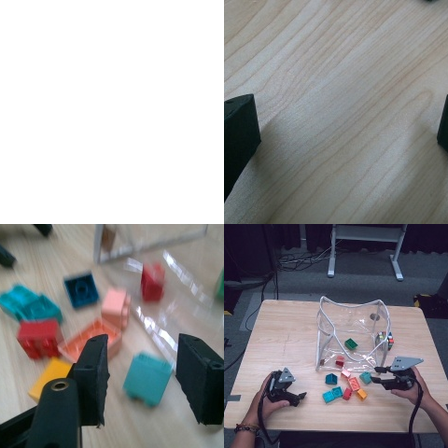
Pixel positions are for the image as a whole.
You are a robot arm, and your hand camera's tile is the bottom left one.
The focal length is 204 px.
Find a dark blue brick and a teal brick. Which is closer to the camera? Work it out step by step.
Dark blue brick: at (82, 289), depth ≈ 22.8 cm
Teal brick: at (146, 378), depth ≈ 15.7 cm
Compare the depths: 15.7 < 22.8
Closer: teal brick
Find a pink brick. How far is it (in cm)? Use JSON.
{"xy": [115, 307], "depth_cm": 19.1}
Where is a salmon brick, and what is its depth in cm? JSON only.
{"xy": [77, 343], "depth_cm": 17.9}
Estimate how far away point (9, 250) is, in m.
0.30
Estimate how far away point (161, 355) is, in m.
0.20
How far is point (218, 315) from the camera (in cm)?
23.2
